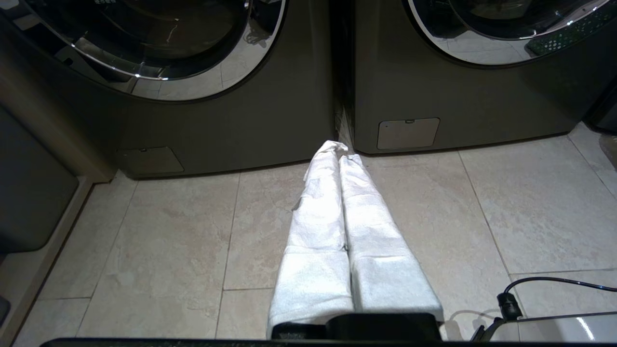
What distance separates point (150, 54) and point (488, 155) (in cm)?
92.2

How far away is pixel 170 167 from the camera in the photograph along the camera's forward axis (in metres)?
0.94

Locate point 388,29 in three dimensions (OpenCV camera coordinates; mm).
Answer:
(165, -302, 653)

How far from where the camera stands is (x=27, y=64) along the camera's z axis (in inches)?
26.92

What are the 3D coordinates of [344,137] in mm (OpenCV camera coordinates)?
(116, -124, 1020)

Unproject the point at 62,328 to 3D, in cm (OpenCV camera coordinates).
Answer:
(-58.3, 36.4, 75.8)

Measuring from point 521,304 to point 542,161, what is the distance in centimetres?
43.7

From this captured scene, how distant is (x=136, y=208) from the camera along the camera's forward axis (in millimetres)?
946

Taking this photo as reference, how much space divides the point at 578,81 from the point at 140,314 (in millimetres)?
1211

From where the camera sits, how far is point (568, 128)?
3.010ft

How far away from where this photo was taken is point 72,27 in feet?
2.00

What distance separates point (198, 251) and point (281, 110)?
1.406ft

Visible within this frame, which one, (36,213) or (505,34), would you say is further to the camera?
(36,213)

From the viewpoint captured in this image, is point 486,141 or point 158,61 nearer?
point 158,61

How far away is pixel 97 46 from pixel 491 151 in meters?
1.03

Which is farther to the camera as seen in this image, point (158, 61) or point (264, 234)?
point (264, 234)

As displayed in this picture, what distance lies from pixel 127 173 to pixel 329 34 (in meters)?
0.72

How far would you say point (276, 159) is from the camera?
949 mm

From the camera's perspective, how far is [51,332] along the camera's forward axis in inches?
29.78

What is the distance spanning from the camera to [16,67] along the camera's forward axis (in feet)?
2.25

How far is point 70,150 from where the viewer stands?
87.2 centimetres
